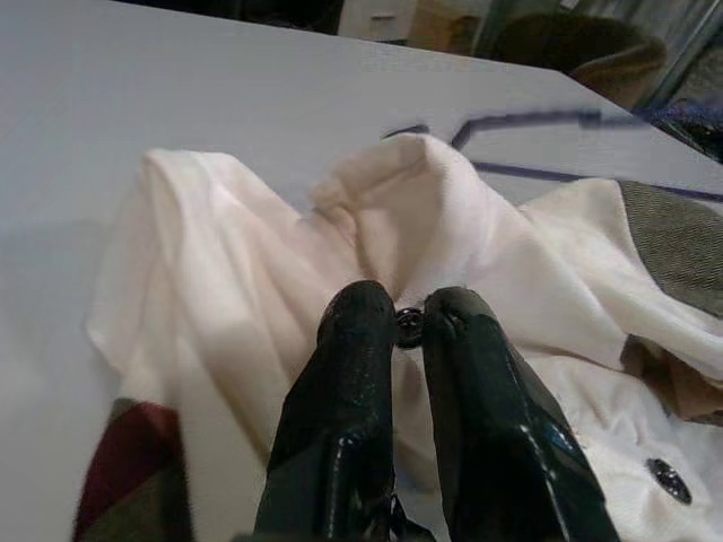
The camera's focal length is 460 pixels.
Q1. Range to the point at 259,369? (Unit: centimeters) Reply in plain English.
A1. Measured from the camera, the point at 259,369 is 10.9 cm away.

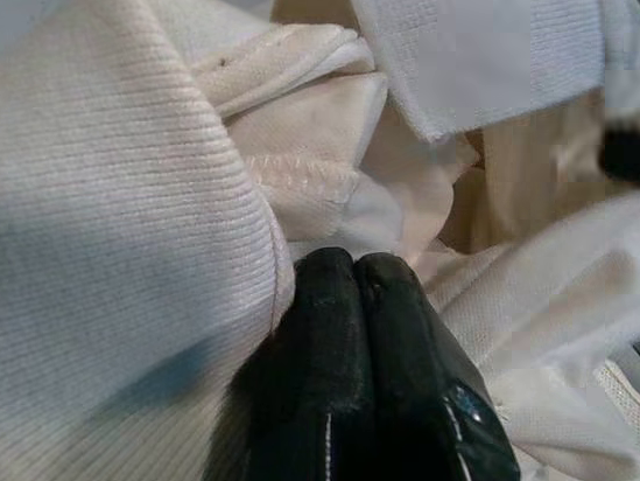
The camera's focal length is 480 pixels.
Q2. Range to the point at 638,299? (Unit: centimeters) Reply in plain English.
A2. Measured from the camera, the point at 638,299 is 11.4 cm away.

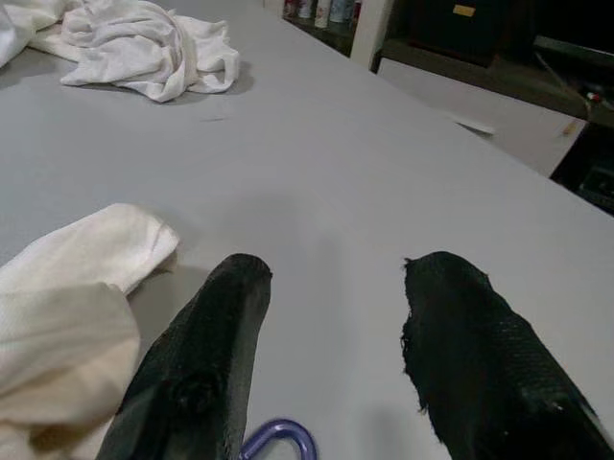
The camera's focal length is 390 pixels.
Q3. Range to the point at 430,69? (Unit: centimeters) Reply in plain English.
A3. Measured from the camera, the point at 430,69 is 106.0 cm away.

